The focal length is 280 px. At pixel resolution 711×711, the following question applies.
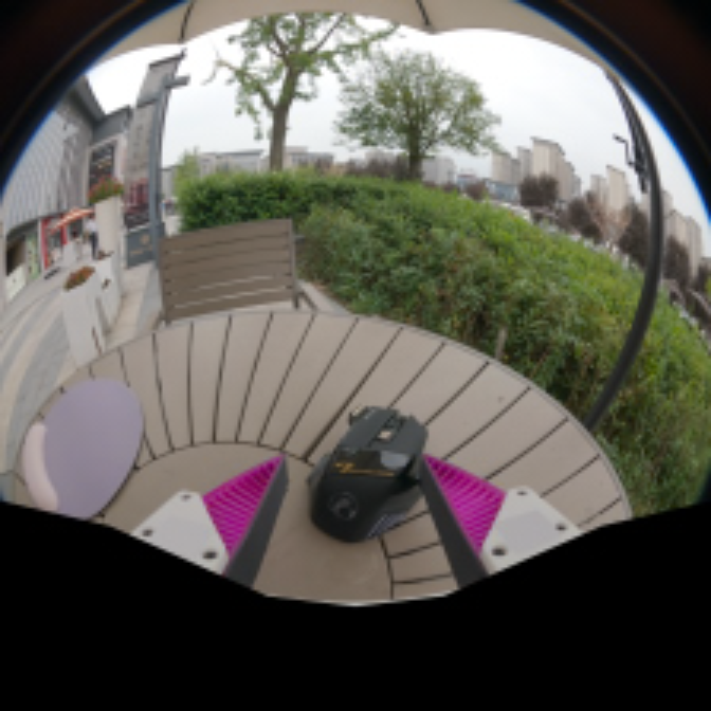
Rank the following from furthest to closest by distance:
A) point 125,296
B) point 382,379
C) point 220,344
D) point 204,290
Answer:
point 125,296, point 204,290, point 220,344, point 382,379

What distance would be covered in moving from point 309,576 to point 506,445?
0.220m

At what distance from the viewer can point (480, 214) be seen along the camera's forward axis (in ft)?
7.567

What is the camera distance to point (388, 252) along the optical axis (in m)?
2.255

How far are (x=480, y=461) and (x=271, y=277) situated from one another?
84.6 cm

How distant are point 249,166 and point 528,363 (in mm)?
5391

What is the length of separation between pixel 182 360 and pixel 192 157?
17.833 ft

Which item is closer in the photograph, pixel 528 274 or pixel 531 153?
pixel 528 274

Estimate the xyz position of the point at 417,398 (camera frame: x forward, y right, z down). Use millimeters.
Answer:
(303, 69, 49)

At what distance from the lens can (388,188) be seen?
315.1 centimetres

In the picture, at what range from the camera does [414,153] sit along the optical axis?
5090 millimetres

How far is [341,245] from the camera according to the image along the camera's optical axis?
2.299 metres

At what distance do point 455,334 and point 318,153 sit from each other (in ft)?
17.234

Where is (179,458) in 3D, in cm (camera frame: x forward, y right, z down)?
(20.7, -16.5, 9.7)

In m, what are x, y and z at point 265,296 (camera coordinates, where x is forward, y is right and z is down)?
(0.886, -0.305, -0.194)

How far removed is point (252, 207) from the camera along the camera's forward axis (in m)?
2.769

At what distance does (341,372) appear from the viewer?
1.090 feet

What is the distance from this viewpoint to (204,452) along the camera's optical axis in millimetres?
219

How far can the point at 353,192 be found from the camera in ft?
10.716

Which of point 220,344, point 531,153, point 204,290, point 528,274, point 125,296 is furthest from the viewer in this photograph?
point 531,153

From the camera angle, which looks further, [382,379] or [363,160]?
[363,160]

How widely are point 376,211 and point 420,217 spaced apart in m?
0.444
